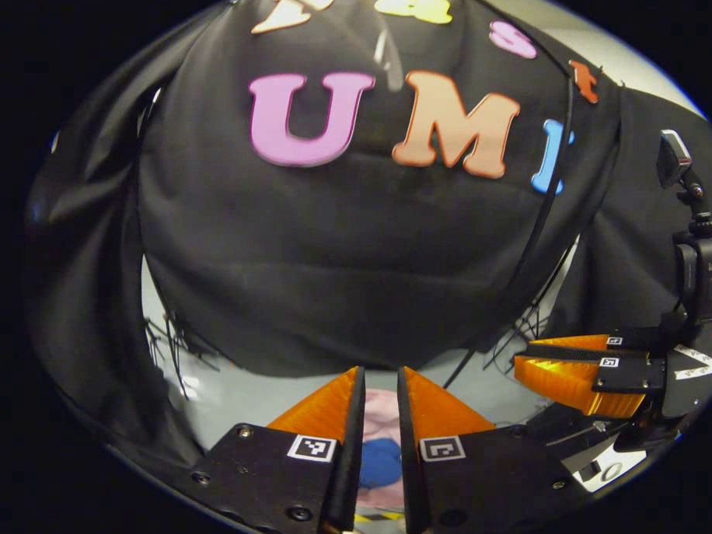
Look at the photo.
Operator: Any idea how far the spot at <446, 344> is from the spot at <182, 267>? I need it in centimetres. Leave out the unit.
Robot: 98.7
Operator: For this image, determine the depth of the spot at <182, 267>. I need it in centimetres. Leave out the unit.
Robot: 61.6
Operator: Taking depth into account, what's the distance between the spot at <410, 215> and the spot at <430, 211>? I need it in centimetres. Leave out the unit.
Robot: 5.5
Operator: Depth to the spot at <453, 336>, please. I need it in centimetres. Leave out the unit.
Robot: 86.2
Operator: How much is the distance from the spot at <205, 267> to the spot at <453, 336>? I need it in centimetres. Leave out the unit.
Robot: 89.4
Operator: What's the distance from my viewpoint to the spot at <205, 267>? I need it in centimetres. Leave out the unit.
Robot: 62.8
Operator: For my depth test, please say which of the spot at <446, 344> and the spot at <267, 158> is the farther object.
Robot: spot at <446, 344>
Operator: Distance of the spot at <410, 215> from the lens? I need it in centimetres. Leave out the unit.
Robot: 61.5
